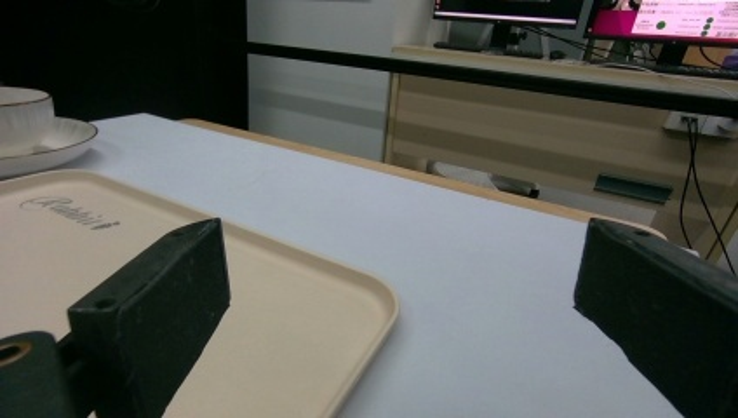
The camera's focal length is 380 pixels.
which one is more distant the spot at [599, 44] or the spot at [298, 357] The spot at [599, 44].
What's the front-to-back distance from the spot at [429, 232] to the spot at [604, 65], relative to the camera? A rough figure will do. Around 87 cm.
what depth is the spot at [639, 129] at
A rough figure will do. Around 114 cm.
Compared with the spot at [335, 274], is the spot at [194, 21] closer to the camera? Nope.
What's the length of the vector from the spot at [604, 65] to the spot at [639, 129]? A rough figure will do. Around 25 cm.
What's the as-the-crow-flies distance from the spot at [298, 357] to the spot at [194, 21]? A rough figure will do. Around 134 cm.
